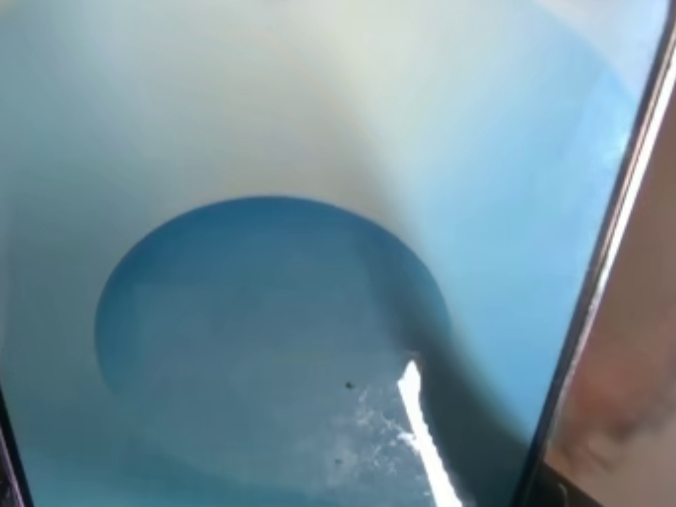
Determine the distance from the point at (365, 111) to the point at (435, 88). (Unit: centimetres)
0.7 cm
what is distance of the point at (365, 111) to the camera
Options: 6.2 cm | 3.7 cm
6.2 cm
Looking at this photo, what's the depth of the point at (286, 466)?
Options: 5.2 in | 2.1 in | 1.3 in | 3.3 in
3.3 in
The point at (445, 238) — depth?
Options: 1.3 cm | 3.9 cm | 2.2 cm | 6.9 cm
6.9 cm
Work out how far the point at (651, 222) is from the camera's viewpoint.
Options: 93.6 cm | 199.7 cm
93.6 cm
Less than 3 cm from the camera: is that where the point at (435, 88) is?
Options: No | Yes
No
